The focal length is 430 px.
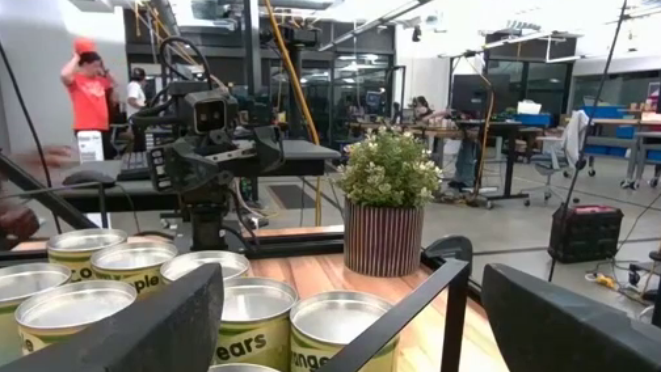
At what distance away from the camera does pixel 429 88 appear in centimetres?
517.8

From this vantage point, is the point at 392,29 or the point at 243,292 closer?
the point at 243,292

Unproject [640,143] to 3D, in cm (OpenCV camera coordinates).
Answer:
(341.2, -46.6, 472.2)

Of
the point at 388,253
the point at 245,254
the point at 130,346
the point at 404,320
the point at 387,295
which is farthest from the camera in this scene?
the point at 245,254

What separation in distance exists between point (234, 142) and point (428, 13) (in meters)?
4.98

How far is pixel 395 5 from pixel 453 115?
149.0cm

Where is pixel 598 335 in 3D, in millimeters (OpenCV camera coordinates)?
(44, 25, 69)

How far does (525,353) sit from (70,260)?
0.36 meters

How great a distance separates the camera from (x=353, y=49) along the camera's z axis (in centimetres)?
506.9

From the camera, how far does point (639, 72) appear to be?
5061 mm

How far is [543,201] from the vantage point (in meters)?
4.78

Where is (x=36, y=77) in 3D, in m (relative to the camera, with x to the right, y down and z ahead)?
(-3.273, -1.202, 4.668)

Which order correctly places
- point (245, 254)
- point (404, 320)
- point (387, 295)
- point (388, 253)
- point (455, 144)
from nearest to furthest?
point (404, 320) → point (387, 295) → point (388, 253) → point (245, 254) → point (455, 144)

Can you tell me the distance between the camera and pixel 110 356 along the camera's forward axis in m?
0.06

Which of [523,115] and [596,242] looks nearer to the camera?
[596,242]

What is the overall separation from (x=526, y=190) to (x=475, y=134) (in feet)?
3.56

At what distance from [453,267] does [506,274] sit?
0.14 metres

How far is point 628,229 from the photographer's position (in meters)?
3.73

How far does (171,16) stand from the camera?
4.54 metres

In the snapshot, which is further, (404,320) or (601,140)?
(601,140)

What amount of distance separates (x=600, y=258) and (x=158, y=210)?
11.055ft

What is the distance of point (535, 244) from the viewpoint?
340.1 centimetres

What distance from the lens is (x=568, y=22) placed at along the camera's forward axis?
504.4cm
